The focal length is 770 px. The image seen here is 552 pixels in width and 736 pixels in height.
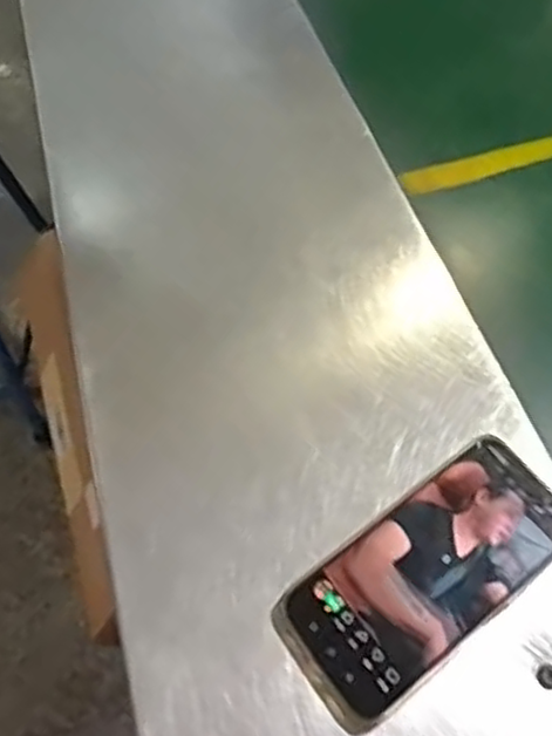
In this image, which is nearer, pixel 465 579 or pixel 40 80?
pixel 465 579

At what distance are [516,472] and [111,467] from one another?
0.335 meters

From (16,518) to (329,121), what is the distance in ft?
2.546

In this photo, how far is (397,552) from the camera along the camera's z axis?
0.444 meters

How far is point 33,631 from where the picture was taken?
43.40 inches

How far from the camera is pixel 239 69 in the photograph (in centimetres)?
71.1

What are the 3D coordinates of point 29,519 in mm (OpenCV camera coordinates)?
(-358, 215, 1164)

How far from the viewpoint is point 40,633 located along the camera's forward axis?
3.602 ft

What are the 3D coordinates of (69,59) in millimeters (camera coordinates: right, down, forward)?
(-196, -292, 690)

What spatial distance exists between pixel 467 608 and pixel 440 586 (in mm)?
17

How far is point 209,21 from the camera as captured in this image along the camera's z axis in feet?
2.322

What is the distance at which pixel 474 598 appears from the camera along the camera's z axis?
43.1cm

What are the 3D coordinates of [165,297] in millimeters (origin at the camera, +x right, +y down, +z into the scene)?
(-102, -67, 710)

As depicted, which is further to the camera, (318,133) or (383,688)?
(318,133)

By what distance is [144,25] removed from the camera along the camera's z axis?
2.318 feet

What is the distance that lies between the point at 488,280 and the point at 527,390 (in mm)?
90

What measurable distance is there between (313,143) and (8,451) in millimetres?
766

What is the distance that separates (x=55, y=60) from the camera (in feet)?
2.249

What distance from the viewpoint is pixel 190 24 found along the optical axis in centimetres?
70.8

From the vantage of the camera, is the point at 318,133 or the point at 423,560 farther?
the point at 318,133
